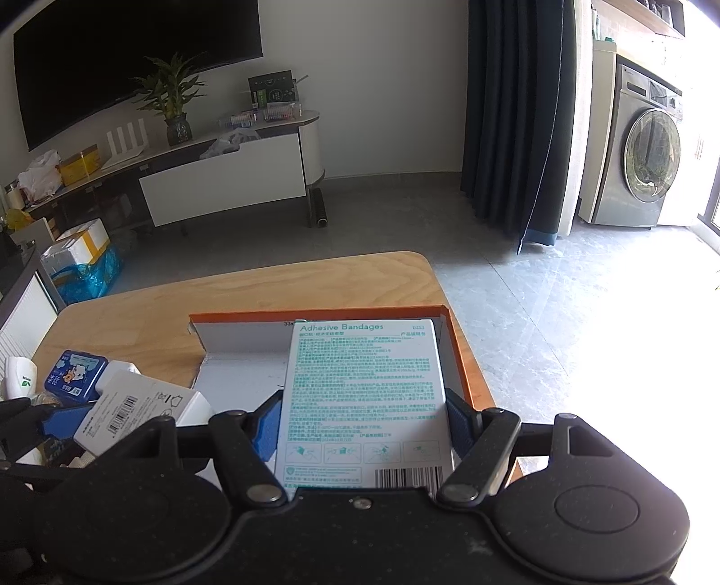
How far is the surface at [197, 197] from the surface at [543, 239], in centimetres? Somewhere around 122.0cm.
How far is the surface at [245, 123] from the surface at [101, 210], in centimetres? Somewhere around 69.3cm.
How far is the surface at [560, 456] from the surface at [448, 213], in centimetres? Somewhere around 135.2cm.
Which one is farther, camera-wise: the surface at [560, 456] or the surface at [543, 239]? It would be the surface at [543, 239].
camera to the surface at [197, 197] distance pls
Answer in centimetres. Maybe 101.0cm.
